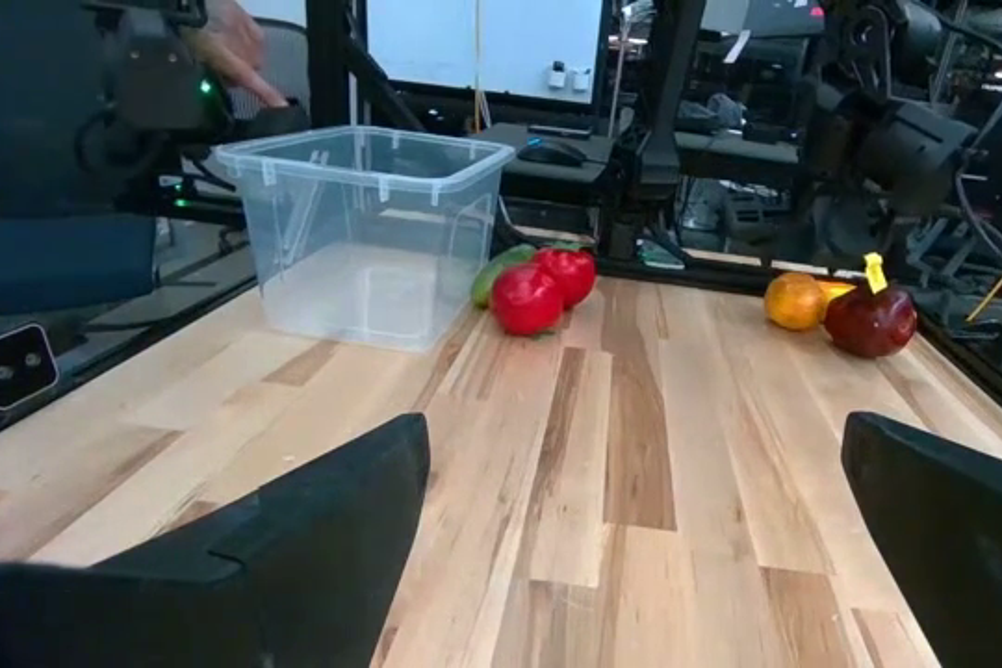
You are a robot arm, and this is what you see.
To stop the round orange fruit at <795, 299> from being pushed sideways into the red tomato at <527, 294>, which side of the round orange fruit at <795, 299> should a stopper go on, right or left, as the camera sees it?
left

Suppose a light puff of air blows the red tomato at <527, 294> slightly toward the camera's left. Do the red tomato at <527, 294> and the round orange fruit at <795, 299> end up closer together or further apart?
further apart

